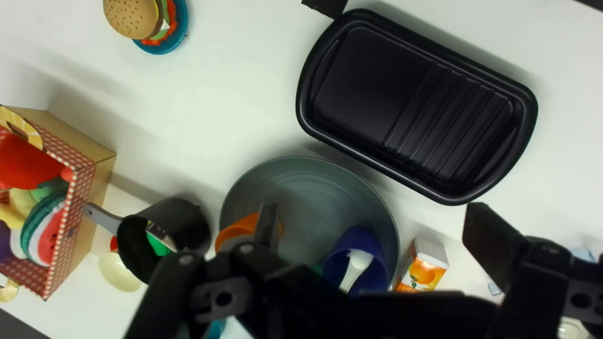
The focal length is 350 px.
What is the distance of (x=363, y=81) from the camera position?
16.44 inches

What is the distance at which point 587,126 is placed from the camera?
0.374m

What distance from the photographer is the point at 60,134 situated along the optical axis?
20.28 inches

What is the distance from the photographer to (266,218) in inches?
5.45

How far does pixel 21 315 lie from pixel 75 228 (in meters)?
0.421

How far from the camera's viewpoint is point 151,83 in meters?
0.501

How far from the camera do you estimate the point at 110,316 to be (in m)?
0.678

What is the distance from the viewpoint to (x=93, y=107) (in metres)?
0.541

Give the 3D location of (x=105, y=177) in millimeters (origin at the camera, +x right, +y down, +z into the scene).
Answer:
(-312, 11, 545)

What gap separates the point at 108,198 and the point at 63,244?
9.7 centimetres

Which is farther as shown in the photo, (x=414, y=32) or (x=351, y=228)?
(x=351, y=228)

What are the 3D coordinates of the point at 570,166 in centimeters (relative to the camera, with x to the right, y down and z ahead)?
(30.1, -0.4, 39.0)

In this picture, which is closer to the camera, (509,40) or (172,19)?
(509,40)

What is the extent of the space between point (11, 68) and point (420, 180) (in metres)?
0.660

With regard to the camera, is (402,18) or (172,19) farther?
(172,19)

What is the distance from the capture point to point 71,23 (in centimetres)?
51.0

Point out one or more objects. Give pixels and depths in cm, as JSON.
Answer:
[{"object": "toy burger", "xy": [139, 20], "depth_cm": 41.7}]

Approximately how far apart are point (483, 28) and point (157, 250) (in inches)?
20.87
